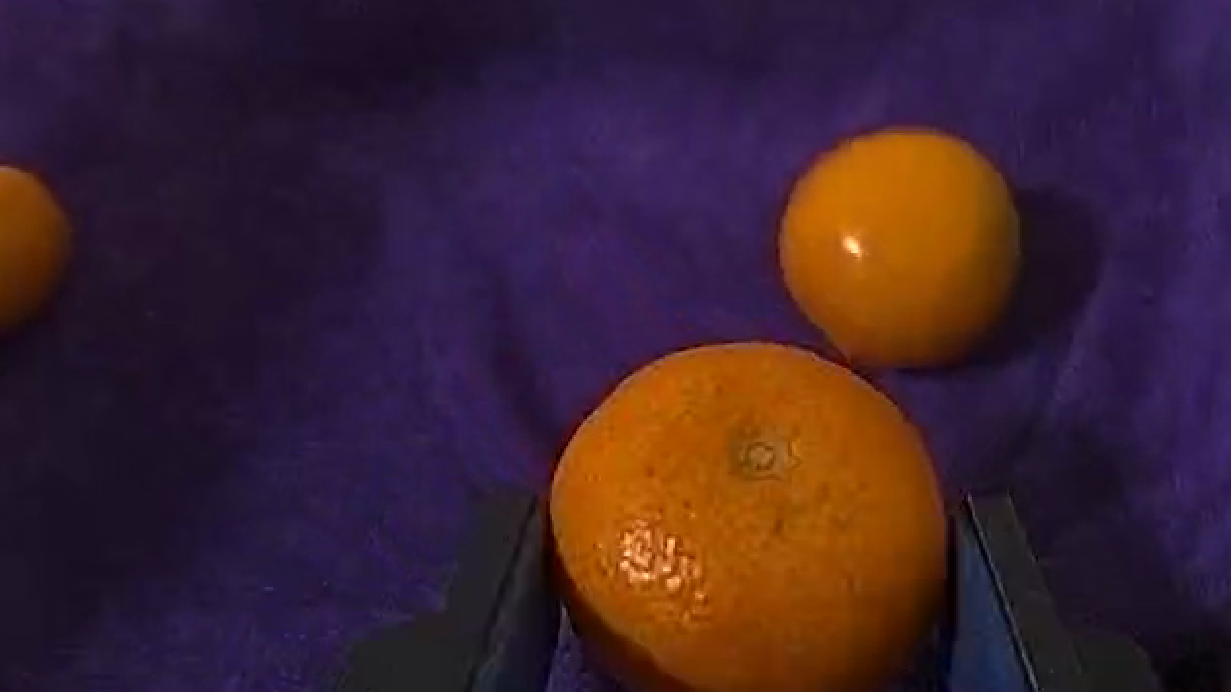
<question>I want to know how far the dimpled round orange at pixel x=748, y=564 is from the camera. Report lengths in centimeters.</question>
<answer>Approximately 10 centimeters.</answer>
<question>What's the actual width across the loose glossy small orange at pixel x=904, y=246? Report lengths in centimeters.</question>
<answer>3 centimeters wide.</answer>
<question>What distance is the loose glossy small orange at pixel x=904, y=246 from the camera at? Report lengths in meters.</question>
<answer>Approximately 0.16 meters.</answer>
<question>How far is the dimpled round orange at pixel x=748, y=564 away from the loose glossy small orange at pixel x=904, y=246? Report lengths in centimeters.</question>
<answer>My estimate is 7 centimeters.</answer>
